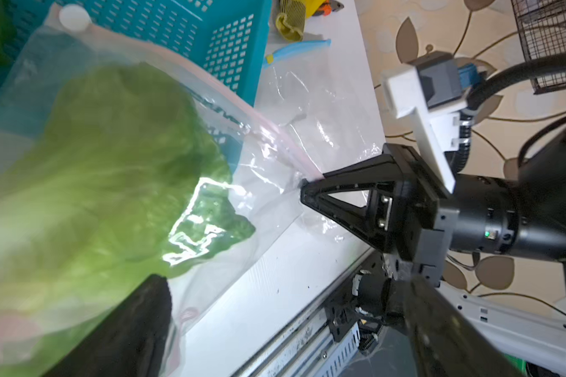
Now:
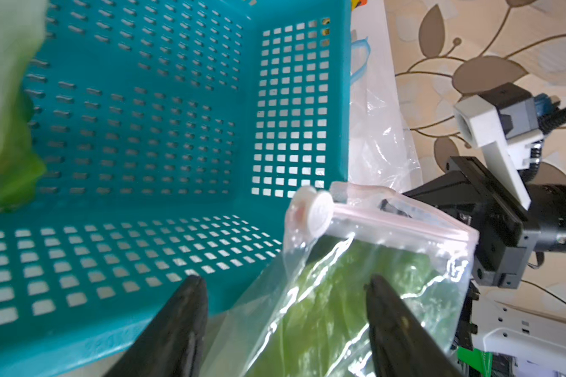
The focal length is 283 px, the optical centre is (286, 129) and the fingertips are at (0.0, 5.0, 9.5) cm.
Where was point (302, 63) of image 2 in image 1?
[231, 47]
